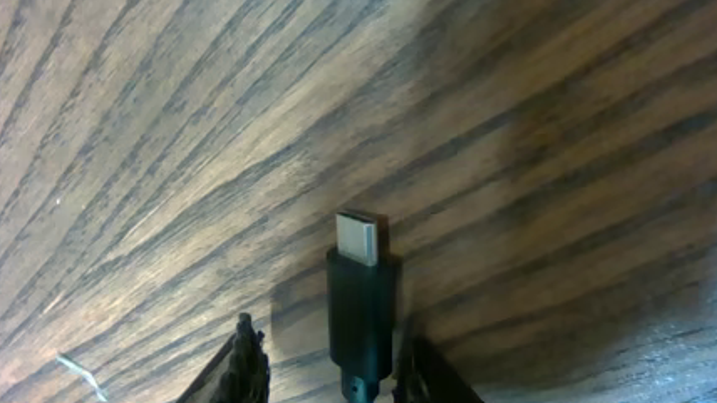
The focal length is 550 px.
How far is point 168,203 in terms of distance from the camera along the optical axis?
10.6 centimetres

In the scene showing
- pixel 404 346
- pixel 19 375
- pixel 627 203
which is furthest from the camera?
pixel 19 375

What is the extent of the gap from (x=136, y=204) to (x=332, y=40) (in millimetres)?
56

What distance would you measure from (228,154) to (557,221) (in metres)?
0.055

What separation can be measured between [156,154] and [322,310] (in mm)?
43

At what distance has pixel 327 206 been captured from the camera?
9.3 centimetres

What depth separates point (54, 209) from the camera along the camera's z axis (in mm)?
119

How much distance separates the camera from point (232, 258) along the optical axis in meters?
0.105

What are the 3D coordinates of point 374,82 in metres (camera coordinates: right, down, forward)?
(0.002, -0.018, 0.081)

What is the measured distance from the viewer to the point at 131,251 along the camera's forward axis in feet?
0.377

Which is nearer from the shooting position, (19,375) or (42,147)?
(42,147)

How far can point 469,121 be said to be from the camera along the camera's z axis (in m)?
0.079

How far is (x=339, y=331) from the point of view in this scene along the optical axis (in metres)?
0.097

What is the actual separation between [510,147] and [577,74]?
13mm

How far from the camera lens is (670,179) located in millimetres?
72

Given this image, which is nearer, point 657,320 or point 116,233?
point 657,320

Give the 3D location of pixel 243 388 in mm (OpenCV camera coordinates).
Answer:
(-15, 25, 74)

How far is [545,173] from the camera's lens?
7.8 cm

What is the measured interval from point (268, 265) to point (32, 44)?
0.063 m

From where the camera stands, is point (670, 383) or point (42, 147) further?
point (42, 147)

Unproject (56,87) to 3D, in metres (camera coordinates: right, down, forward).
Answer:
(-0.060, -0.023, 0.105)

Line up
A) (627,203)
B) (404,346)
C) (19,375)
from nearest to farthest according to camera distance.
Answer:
(627,203)
(404,346)
(19,375)

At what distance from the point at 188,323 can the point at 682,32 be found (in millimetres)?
103
